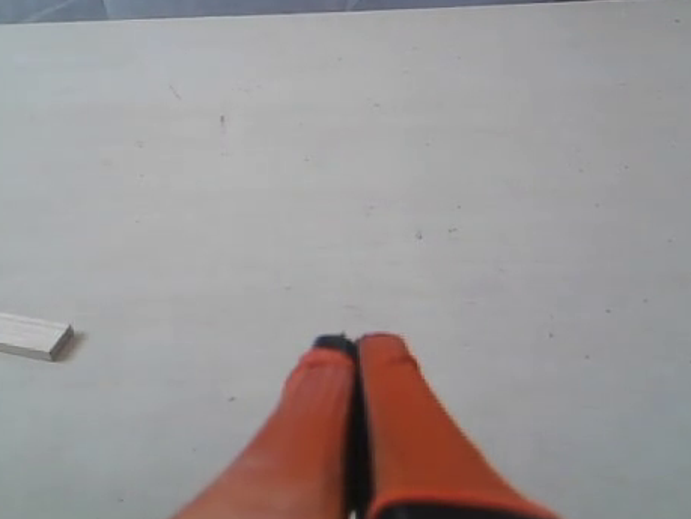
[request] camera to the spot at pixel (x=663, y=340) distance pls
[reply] 34.9 cm
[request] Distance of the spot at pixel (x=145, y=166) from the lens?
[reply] 47.9 cm
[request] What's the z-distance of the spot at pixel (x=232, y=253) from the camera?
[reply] 40.9 cm
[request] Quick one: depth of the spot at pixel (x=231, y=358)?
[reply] 35.4 cm
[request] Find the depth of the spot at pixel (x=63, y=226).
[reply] 43.4 cm
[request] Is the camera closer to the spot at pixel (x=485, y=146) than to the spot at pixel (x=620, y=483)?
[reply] no
